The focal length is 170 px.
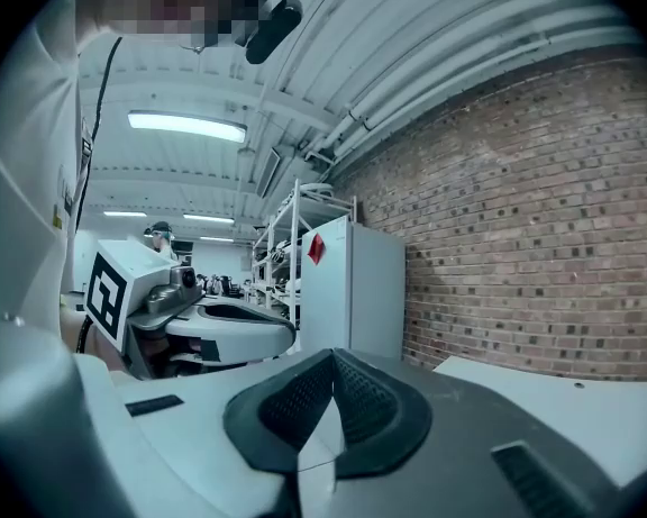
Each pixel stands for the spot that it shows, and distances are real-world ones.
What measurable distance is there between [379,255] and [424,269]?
0.38m

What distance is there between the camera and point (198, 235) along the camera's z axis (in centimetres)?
438.5

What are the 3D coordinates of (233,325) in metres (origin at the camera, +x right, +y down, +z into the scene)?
(-0.069, 0.050, 0.116)

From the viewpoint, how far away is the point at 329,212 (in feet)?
5.43

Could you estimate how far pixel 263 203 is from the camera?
3.78 meters

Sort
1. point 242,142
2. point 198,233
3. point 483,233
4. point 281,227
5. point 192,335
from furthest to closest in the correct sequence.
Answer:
1. point 198,233
2. point 281,227
3. point 242,142
4. point 483,233
5. point 192,335

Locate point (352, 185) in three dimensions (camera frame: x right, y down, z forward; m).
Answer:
(0.314, -0.820, 1.804)

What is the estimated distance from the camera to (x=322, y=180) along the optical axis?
7.072ft

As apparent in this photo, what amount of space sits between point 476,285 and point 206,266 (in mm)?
5972

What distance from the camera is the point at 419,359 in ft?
3.19

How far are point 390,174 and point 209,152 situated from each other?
97.19 inches

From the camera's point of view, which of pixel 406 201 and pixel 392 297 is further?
pixel 406 201

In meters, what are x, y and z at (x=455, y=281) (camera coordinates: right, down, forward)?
(0.786, 0.130, 0.844)

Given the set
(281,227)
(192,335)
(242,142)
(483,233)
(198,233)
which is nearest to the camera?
(192,335)

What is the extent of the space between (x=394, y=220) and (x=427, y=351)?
99.9 cm

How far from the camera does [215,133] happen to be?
124.7 centimetres

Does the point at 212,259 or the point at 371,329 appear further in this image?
the point at 212,259

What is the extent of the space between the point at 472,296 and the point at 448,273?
0.644 feet

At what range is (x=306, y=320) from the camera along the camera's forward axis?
1.12 m

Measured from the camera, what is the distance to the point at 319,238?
100.4cm

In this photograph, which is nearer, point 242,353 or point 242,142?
point 242,353

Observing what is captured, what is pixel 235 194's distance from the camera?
10.885 feet

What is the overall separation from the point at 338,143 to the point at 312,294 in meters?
1.63
